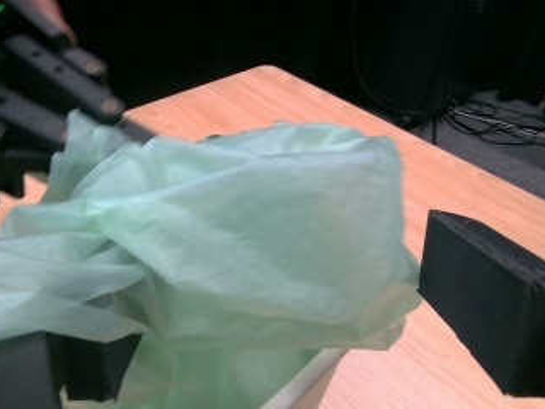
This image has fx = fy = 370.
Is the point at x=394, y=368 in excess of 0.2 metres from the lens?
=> yep
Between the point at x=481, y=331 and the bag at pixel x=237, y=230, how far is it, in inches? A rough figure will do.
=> Close to 2 inches.
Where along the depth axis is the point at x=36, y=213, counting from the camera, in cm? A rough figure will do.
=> I'd estimate 8 centimetres.
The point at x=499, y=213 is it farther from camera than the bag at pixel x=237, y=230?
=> yep
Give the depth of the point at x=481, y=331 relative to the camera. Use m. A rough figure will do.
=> Around 0.08 metres.
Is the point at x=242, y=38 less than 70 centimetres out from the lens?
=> nope
